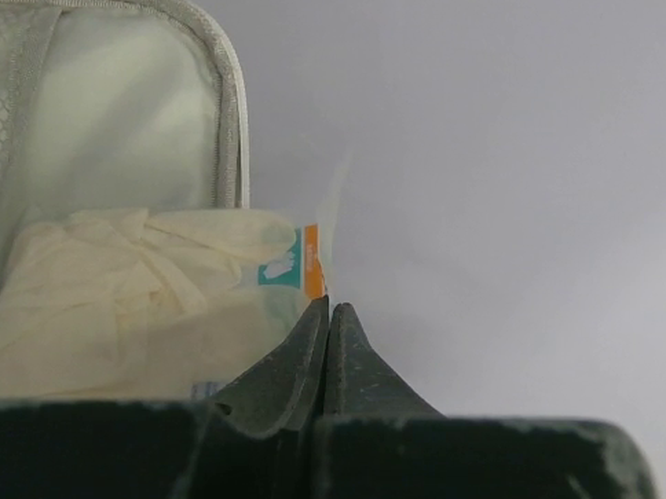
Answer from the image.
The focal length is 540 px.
Estimate the distance between the camera and point (431, 220). Measure in centimetres. 47.1cm
need distance point (230, 127) to point (72, 18)
Measure in centimetres. 6.5cm
What's the distance from my viewpoint to point (230, 127), in centimetres? 19.3cm
how far away is point (347, 132) from the camera in this shot
Measure in centimetres. 48.5cm
